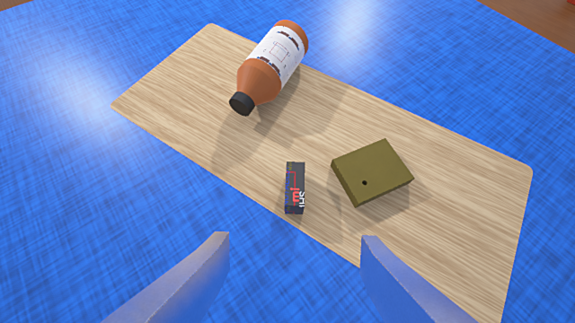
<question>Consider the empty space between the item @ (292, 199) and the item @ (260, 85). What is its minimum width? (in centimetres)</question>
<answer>8.2 cm</answer>
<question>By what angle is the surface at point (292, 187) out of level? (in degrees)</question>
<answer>0 deg</answer>
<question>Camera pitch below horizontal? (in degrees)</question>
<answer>63 deg</answer>
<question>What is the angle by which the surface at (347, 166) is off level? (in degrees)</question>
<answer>0 deg</answer>
